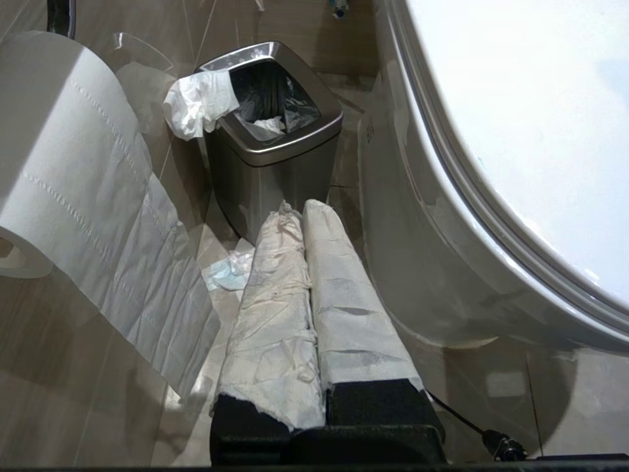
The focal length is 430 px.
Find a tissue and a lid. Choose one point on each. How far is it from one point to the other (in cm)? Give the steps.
Tissue: at (198, 102), depth ≈ 62.2 cm
Lid: at (548, 76), depth ≈ 40.3 cm
Gap in the image plane ≈ 37.0 cm
Depth gap = 62.2 - 40.3 = 21.9 cm
Straight-line distance = √(gap in the image plane² + depth gap²) = √(37.0² + 21.9²) = 43.0 cm
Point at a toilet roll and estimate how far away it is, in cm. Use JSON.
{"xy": [33, 171], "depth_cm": 17.7}
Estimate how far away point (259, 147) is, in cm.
58.3
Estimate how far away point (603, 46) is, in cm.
41.8
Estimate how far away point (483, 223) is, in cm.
36.8
